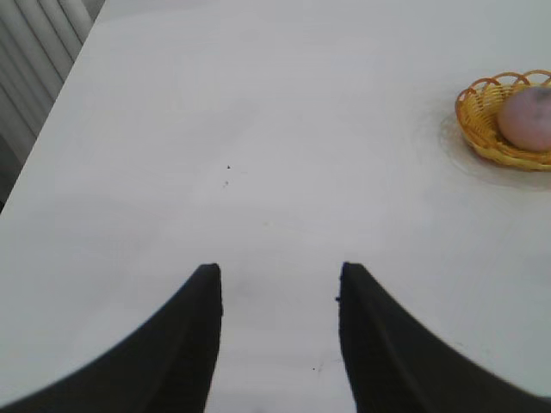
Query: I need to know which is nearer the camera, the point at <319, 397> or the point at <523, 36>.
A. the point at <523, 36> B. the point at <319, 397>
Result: B.
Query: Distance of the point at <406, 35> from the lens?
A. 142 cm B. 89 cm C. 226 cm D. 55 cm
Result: D.
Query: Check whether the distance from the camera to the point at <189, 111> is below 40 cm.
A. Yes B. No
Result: B.
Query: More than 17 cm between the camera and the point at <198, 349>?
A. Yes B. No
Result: B.
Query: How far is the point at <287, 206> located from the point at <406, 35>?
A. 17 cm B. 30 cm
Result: B.
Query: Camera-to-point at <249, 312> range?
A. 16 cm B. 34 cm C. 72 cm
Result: B.
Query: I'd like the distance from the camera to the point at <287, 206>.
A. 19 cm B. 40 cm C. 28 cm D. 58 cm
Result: B.
